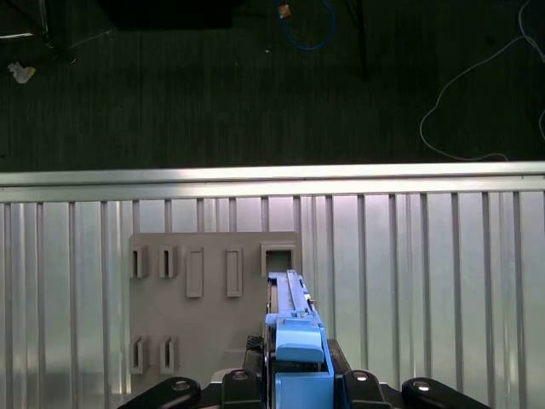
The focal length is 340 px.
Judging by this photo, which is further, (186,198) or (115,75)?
(115,75)

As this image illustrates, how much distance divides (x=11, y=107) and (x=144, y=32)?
22.05 inches

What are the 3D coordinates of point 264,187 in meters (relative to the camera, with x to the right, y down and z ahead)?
(-0.010, -0.027, 0.417)

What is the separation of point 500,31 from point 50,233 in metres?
1.62

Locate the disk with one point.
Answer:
(294,319)

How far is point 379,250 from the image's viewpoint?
16.56 inches

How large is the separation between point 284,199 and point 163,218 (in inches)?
5.98

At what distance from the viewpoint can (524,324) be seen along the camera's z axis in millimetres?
424

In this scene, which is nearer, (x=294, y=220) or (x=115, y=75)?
(x=294, y=220)

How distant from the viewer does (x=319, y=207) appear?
0.42 m

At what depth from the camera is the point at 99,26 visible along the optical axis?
123.8 cm

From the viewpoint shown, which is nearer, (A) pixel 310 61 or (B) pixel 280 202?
(B) pixel 280 202

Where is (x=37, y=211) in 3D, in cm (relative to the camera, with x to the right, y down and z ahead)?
(-29.0, 0.4, 41.2)

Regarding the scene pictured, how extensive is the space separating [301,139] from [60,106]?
0.90m

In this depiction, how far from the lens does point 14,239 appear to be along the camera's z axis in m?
0.41

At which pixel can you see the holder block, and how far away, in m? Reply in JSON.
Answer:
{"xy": [203, 307], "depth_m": 0.402}

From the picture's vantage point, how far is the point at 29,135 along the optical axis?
1226mm

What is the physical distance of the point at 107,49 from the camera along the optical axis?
1.24 meters

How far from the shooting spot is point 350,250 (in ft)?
1.38
